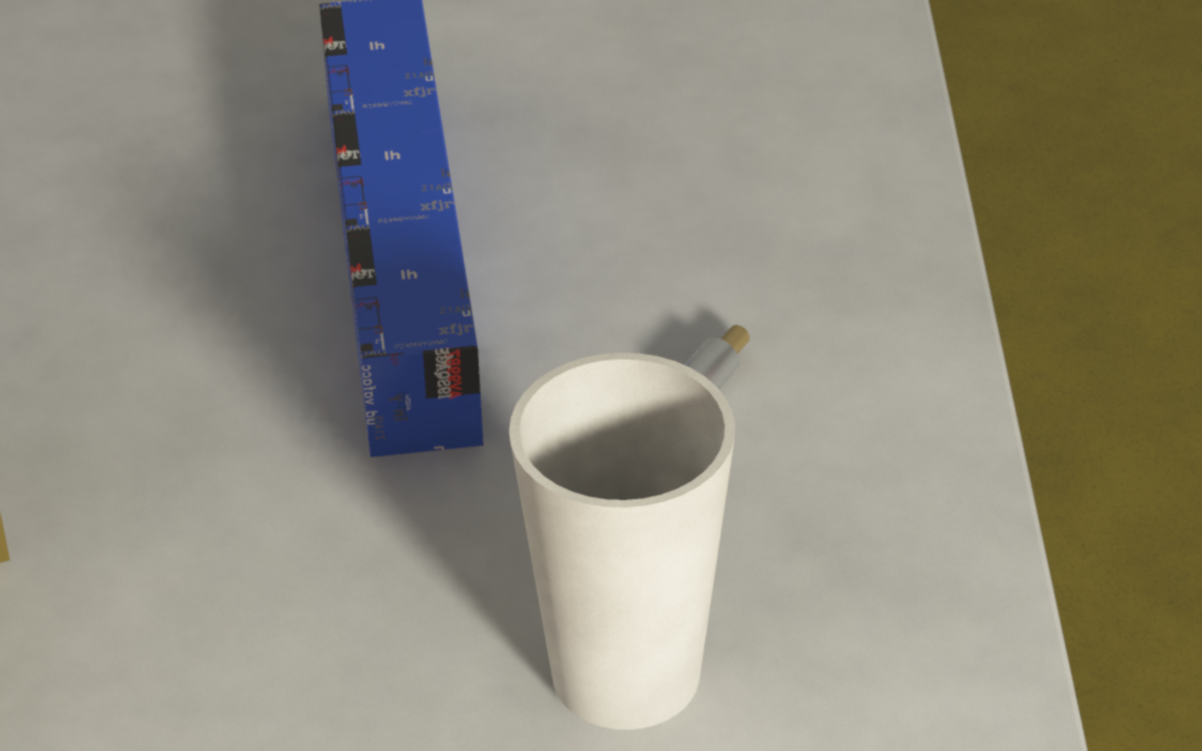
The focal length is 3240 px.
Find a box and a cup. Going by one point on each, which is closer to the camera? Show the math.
Box: pixel (400, 230), depth ≈ 111.3 cm
Cup: pixel (624, 553), depth ≈ 94.1 cm
Compare the depths: 94.1 < 111.3
Closer to the camera: cup
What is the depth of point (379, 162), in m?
1.141
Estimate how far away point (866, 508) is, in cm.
107.5
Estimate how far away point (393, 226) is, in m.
1.115
